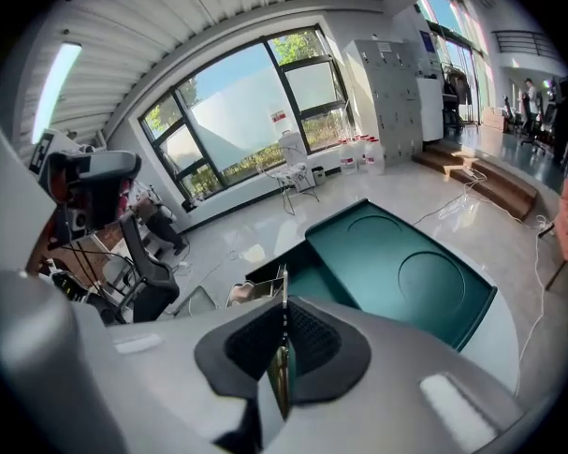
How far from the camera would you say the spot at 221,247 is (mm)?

1801 mm

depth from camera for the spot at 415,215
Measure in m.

0.967 m

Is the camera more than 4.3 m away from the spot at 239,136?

no

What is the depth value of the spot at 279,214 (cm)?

186.9 cm

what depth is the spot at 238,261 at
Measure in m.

1.451 m

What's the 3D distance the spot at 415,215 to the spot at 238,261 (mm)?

1788 mm

